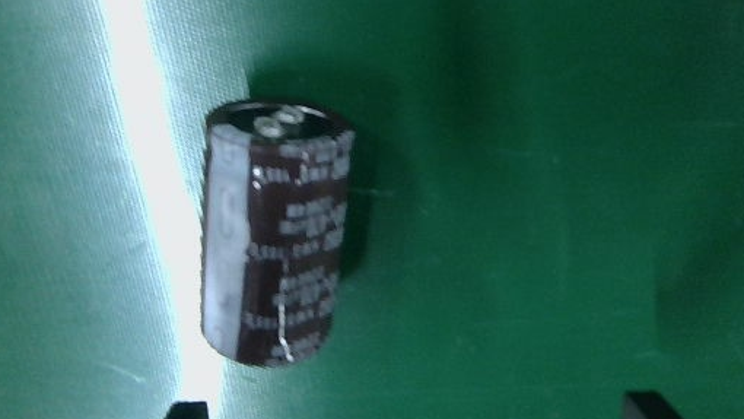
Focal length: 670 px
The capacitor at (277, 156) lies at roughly 12.6 centimeters from the camera.
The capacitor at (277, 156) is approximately 2.9 centimeters in width.
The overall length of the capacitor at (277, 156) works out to 5.6 centimeters.
